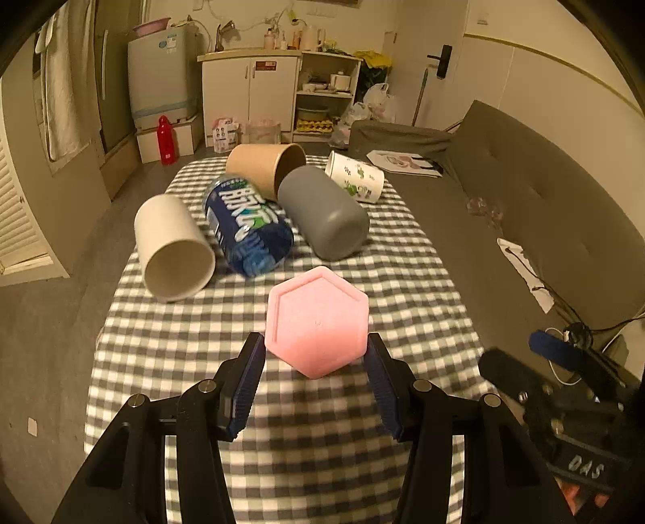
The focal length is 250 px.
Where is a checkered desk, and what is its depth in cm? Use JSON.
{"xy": [169, 346], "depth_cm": 18.5}
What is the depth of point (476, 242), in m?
0.69
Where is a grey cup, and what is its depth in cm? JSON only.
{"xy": [324, 213], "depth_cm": 23.5}
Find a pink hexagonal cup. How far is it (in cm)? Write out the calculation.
Pixel: (317, 322)
Edges: (270, 291), (363, 354)
Apparent size = √((363 − 270)² + (354 − 291)²) = 112 px
True size ≈ 5.1 cm
Depth = focal length × true size ÷ apparent size = 250 × 5.1 ÷ 112 = 11.4 cm
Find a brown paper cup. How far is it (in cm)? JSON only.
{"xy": [264, 165], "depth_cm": 27.7}
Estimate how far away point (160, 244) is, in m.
0.17
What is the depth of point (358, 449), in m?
0.15
